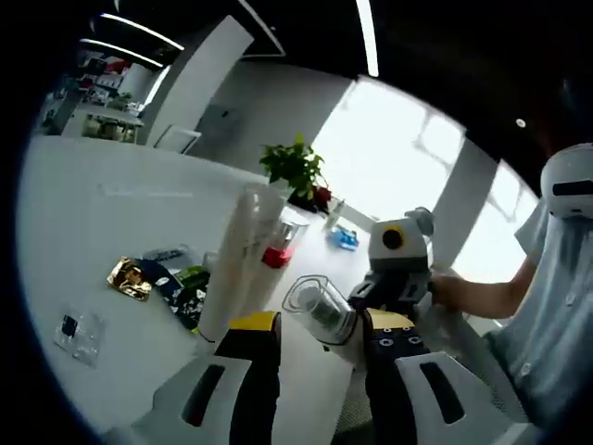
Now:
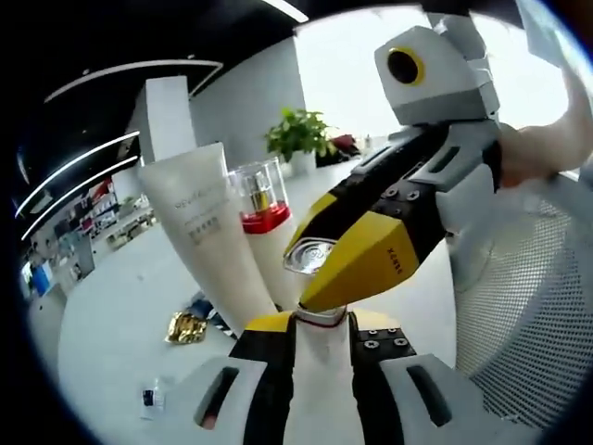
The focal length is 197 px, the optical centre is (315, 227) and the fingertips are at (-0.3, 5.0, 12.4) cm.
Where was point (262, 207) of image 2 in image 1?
[280, 249]
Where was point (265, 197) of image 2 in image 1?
[286, 244]
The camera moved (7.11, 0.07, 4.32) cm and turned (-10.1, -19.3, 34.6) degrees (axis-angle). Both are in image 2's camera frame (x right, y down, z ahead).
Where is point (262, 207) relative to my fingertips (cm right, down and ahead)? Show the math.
Match in image 1: (280, 249)
Lens distortion: small
With the camera's turn undone = (280, 249) rotated by (10.1, 19.3, -34.6) degrees = (352, 212)
Disparity in x = 352 - 262 = 90 px
Pixels from centre = 352 - 315 = 37 px
Depth = (focal length * move right - pixels from centre * move ahead) / disparity = (197 * 7.11 - 37 * 4.32) / 90 = (1400.67 - 159.84) / 90 = 1240.83 / 90 = 13.8 cm
Right of the camera = (x - centre x) * depth / focal length = (262 - 315) * 13.8 / 197 = -3.7 cm
Down from the camera = (y - centre y) * depth / focal length = (207 - 227) * 13.8 / 197 = -1.4 cm
Offset = (right, down, depth) - fingertips = (-3.7, -1.4, 13.8) - (-0.3, 5.0, 12.4) = (-3.4, -6.4, 1.4) cm
Between the fingers? no
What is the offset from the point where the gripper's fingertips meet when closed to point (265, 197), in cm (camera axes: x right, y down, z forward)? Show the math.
Match in image 1: (286, 244)
Lens distortion: small
With the camera's turn undone = (286, 244) rotated by (10.1, 19.3, -34.6) degrees = (354, 205)
Disparity in x = 354 - 265 = 89 px
Pixels from centre = 354 - 315 = 39 px
Depth = (focal length * move right - pixels from centre * move ahead) / disparity = (197 * 7.11 - 39 * 4.32) / 89 = (1400.67 - 168.48) / 89 = 1232.19 / 89 = 13.8 cm
Right of the camera = (x - centre x) * depth / focal length = (265 - 315) * 13.8 / 197 = -3.5 cm
Down from the camera = (y - centre y) * depth / focal length = (197 - 227) * 13.8 / 197 = -2.1 cm
Offset = (right, down, depth) - fingertips = (-3.5, -2.1, 13.8) - (-0.3, 5.0, 12.4) = (-3.2, -7.1, 1.4) cm
Between the fingers? no
